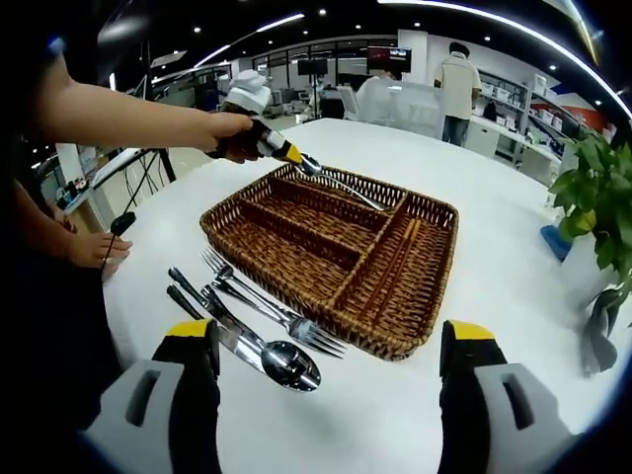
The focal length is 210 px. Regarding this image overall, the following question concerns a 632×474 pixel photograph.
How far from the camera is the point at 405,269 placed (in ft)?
0.88

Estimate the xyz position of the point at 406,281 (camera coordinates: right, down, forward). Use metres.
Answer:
(0.100, 0.066, 0.250)

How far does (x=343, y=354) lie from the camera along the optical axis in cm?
18.9

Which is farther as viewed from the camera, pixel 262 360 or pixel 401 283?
pixel 401 283

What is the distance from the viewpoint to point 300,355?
18.4 cm

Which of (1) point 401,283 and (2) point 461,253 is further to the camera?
(2) point 461,253

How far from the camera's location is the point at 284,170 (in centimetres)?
42.2

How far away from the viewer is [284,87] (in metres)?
4.83

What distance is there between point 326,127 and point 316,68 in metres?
3.48

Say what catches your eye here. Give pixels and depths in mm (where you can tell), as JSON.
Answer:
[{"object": "potted plant", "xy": [598, 189]}, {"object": "brown wicker tray", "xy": [395, 295], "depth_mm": 236}, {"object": "spoon", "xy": [352, 190], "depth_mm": 378}]

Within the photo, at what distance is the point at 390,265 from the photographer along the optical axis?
0.873ft

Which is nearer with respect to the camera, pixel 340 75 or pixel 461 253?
pixel 461 253

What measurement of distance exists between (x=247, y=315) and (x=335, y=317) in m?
0.11

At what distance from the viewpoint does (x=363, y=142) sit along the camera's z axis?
0.68 metres

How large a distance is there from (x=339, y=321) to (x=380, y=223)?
0.17m

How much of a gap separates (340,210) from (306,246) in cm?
8.6

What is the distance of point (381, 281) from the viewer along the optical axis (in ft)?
0.81

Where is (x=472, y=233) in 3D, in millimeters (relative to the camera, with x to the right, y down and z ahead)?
(267, 5, 320)
